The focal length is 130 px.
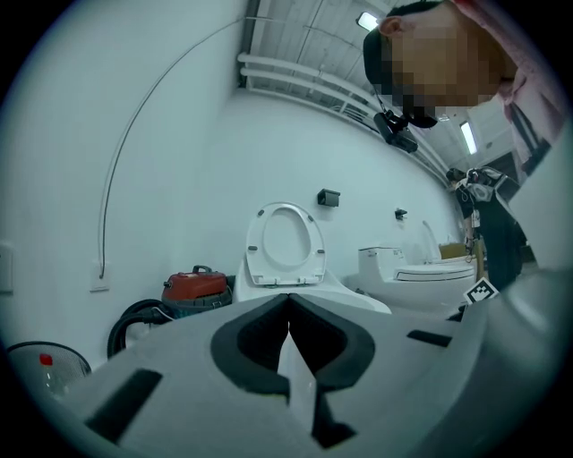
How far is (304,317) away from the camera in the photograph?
84 millimetres

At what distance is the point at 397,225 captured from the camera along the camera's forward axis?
141.6 centimetres

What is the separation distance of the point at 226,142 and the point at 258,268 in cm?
116.4

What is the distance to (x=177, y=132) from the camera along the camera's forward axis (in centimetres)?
54.5

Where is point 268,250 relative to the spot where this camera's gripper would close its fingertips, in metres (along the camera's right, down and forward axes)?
(-0.089, 0.038, 0.463)

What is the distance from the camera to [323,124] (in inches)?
57.65

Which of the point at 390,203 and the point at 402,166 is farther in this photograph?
the point at 402,166

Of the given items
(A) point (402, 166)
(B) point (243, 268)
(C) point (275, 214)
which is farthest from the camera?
(A) point (402, 166)

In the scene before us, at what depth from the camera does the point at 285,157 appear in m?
1.168

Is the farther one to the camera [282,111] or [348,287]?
[282,111]

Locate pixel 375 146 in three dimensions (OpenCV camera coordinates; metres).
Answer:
(1.383, -1.296, 1.705)

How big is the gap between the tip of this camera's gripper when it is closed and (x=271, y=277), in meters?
0.437

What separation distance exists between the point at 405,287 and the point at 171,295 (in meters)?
1.106

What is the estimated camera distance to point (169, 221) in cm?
65.0

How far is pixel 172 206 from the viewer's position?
0.662 meters

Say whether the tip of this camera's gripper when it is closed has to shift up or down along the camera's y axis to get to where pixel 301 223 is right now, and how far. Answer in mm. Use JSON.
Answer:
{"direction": "up", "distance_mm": 83}

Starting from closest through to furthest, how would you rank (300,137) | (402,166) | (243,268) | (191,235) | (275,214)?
(243,268) → (275,214) → (191,235) → (300,137) → (402,166)

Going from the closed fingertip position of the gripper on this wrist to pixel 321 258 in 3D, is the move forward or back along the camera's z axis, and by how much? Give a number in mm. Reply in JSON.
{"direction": "forward", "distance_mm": 508}

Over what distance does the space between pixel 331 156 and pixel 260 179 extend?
85.2 centimetres

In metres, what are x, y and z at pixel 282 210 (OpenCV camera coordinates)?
(-0.024, -0.095, 0.701)

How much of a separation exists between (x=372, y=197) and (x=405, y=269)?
1023 millimetres

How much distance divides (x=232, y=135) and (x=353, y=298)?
149.9cm

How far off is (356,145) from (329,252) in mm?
1529

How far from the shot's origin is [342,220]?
1184 millimetres

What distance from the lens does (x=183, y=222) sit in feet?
2.672

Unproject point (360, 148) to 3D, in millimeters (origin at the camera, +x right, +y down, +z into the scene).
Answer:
(994, -1101, 1551)

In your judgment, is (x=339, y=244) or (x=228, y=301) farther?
(x=339, y=244)
